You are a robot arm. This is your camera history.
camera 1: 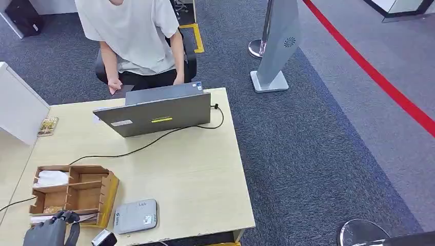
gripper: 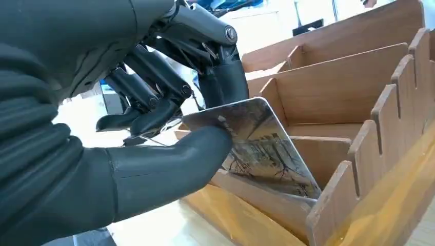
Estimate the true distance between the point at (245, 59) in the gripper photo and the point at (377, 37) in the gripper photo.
15.5 cm
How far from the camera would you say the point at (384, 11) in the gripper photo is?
19.9 cm
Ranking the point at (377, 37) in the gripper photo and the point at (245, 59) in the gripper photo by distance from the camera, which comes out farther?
the point at (245, 59) in the gripper photo
